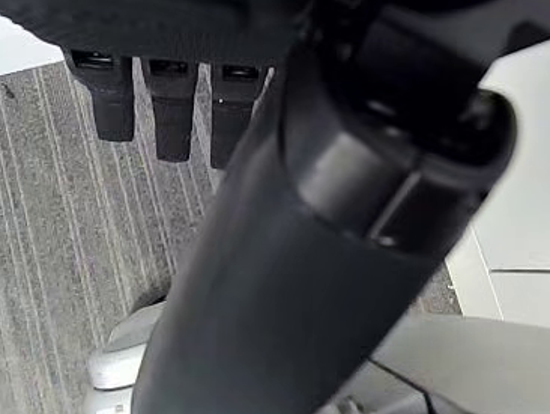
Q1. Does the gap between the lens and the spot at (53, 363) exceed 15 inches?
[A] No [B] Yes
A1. [B]

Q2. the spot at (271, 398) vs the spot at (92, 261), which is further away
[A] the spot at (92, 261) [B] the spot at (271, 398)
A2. [A]

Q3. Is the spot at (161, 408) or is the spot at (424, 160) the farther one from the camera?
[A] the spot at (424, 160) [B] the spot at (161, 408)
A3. [B]

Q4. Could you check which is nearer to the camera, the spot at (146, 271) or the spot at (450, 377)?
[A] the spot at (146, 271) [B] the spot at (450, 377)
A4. [B]

